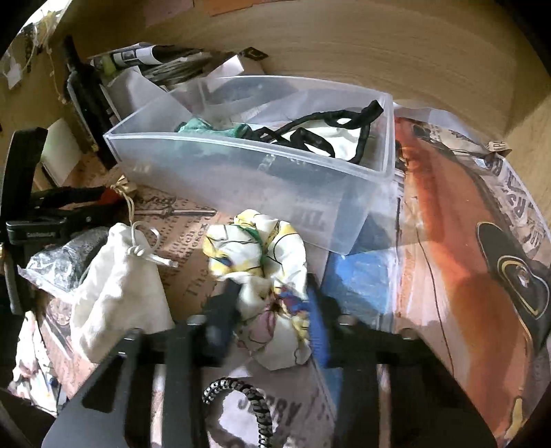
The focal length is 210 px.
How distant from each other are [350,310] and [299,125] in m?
0.18

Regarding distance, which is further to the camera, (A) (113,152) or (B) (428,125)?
(B) (428,125)

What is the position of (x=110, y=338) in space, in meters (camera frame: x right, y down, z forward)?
(-0.072, 0.050, 0.066)

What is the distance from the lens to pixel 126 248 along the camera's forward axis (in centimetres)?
9.8

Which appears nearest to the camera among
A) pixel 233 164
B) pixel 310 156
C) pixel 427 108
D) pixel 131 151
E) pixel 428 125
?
pixel 310 156

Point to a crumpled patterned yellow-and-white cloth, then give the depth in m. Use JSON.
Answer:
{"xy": [265, 269], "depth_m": 0.113}

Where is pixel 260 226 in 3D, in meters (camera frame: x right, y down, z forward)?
(-0.006, -0.001, 0.118)

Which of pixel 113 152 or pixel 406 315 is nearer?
pixel 406 315

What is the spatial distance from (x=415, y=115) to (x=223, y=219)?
1.046 feet

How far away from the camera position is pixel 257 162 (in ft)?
0.35

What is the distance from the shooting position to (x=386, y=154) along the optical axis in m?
0.09

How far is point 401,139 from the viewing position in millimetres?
234

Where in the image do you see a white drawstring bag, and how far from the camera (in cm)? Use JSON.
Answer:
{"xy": [117, 289], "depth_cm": 7.8}

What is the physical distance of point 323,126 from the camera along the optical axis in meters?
0.19

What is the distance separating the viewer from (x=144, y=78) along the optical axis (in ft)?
0.76

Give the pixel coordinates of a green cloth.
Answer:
(203, 129)

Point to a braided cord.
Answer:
[255,407]

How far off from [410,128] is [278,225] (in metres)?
0.30

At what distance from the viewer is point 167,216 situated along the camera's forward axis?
0.18m

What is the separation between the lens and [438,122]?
220 millimetres

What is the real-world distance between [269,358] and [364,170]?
0.326ft
